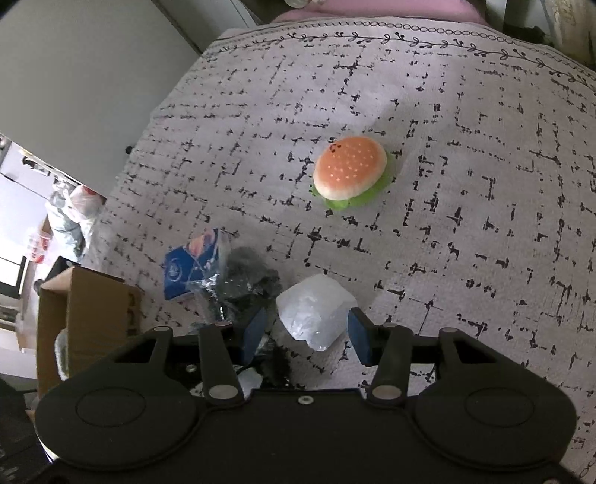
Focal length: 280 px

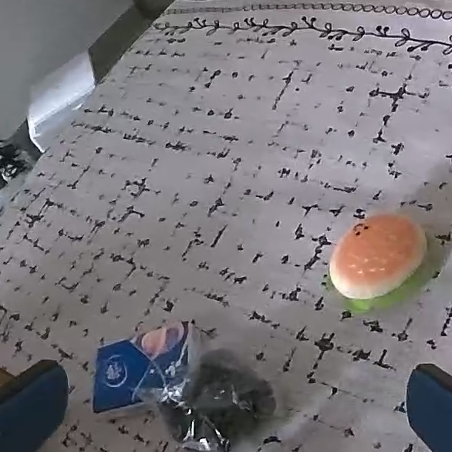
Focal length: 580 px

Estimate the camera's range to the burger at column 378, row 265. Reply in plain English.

The burger at column 378, row 265 sits about 30.9 cm away.

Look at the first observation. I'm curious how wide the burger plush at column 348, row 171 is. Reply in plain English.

About 5.6 cm, judging by the image.

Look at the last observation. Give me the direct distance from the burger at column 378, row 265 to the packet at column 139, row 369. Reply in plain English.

Roughly 15.9 cm.

